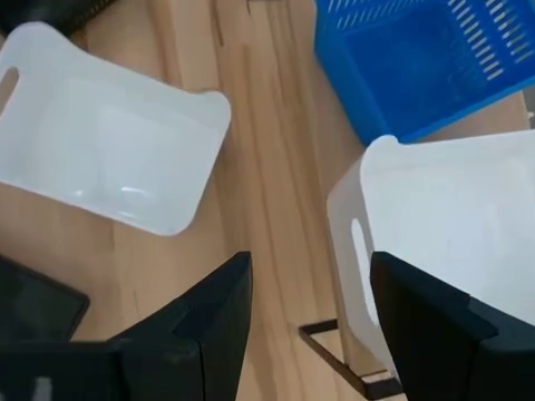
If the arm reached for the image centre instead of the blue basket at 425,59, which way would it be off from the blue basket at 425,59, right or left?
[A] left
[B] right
A
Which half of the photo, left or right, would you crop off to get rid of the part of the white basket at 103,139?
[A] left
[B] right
A
